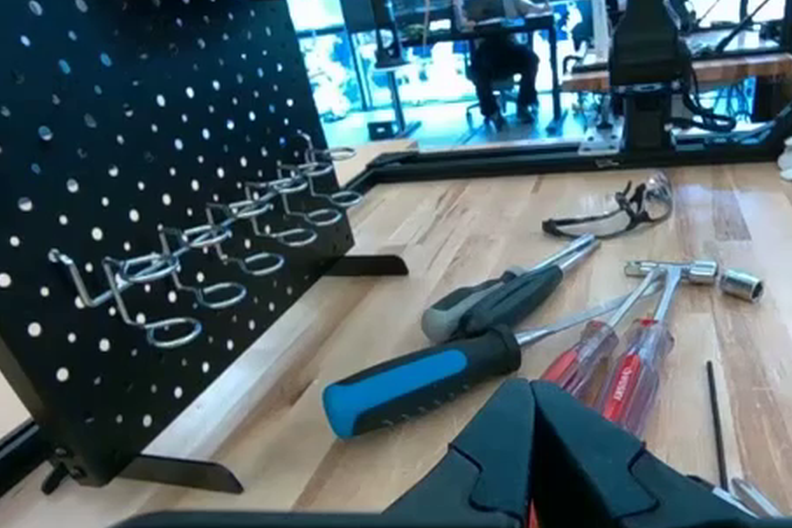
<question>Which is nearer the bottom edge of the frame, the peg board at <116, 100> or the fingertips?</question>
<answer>the fingertips</answer>
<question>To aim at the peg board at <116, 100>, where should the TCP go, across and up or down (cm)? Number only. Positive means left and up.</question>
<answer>[20.4, 5.8]</answer>
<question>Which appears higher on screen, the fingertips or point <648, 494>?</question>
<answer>the fingertips</answer>
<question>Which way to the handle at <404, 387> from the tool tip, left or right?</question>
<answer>left</answer>
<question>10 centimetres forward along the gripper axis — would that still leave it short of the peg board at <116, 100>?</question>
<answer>yes</answer>
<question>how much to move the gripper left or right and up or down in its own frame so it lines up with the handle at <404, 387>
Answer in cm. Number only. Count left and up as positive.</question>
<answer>[5.3, -10.0]</answer>
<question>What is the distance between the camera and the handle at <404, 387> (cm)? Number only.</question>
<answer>33.0</answer>
